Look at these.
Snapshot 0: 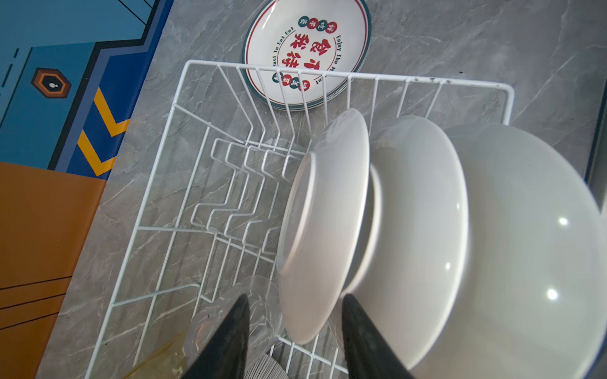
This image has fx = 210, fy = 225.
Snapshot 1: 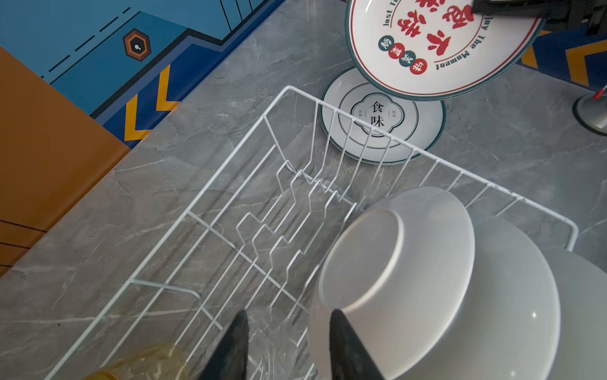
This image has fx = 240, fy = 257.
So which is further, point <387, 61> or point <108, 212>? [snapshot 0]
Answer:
Point <108, 212>.
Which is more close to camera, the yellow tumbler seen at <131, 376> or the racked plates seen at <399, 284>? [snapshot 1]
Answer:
The racked plates.
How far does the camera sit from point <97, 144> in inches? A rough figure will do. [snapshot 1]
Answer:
Around 16 inches.
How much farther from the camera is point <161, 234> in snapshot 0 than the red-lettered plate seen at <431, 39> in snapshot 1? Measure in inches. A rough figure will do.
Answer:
3 inches.
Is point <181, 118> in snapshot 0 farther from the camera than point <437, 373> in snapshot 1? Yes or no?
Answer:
Yes.
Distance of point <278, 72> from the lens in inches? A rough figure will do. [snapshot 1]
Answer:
Around 19 inches.
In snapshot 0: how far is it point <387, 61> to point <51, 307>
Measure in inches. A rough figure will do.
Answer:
Around 30 inches.
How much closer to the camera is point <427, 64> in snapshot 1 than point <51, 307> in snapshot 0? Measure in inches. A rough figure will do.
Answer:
5 inches.
